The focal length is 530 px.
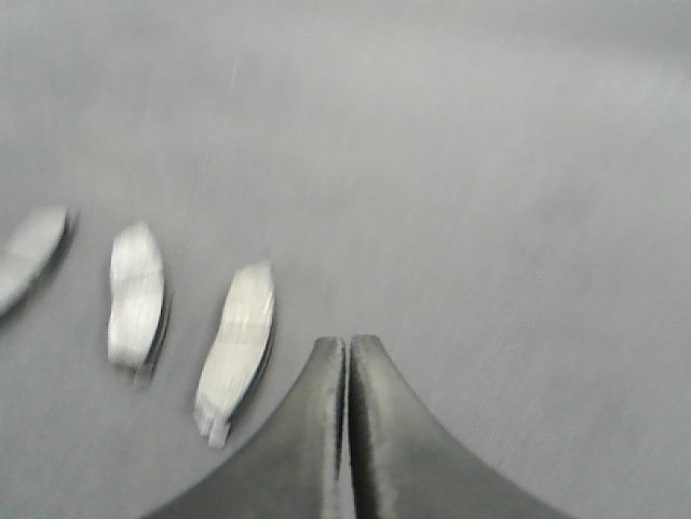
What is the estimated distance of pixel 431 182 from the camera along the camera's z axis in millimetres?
428

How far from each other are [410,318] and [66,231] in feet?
0.831

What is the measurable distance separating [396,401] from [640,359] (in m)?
0.301

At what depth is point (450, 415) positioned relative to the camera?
31.4cm

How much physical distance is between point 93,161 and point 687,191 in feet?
1.552

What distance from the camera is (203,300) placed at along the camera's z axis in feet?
1.183

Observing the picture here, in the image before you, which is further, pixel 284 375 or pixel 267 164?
pixel 267 164

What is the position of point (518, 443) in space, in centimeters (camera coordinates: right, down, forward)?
(9.9, 11.2, 30.4)

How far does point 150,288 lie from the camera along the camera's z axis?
353 millimetres

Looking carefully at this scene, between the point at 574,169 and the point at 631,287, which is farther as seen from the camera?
the point at 574,169

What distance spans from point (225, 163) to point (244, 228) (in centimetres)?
7.2

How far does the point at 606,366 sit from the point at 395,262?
14.7 cm

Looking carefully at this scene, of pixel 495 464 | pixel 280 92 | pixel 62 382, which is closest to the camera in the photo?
pixel 495 464

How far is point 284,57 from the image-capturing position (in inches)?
20.93

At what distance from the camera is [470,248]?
388 mm

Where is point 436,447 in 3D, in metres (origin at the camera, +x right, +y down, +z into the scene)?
(0.014, 0.030, 0.080)

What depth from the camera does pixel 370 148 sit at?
0.452 m

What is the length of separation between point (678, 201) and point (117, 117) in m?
0.466

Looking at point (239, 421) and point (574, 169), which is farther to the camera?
point (574, 169)

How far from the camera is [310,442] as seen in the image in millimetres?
82

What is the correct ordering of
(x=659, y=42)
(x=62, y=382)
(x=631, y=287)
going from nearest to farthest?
(x=62, y=382)
(x=631, y=287)
(x=659, y=42)

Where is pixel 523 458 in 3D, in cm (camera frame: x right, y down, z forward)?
(10.0, 11.9, 29.9)

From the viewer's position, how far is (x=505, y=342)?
342 millimetres
